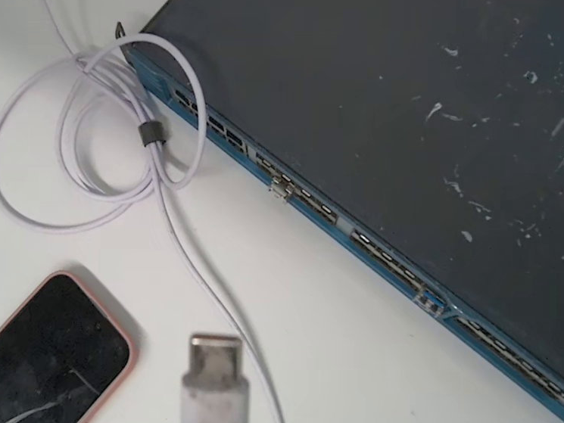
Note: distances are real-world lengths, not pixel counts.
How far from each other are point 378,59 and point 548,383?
17.7 centimetres

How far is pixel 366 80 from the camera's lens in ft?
0.97

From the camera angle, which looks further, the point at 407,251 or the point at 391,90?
the point at 391,90

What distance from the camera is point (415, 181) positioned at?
11.04 inches

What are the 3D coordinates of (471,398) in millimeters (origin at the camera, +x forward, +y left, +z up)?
(295, -98, -92)

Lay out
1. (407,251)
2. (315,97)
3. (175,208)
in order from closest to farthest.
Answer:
(407,251), (315,97), (175,208)

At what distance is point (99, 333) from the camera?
289 mm

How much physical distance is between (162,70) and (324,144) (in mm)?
105

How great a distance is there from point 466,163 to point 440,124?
2.4 centimetres

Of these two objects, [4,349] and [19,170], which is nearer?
[4,349]

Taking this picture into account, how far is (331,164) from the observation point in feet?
0.93

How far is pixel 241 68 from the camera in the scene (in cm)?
29.7

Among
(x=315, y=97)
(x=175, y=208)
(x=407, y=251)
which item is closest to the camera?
(x=407, y=251)

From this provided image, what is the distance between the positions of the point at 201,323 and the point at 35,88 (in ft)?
0.64

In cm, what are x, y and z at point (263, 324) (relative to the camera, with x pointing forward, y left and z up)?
(30.2, 1.3, -6.1)

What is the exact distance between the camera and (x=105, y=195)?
313mm

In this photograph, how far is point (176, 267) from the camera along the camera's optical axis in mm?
310

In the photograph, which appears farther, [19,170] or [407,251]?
[19,170]

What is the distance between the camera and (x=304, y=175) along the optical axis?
0.28m

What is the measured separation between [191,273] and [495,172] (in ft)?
0.58

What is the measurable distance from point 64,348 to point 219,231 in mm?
112

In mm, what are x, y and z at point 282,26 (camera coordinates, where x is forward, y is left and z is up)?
(304, 1, 104)

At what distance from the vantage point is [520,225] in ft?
0.90
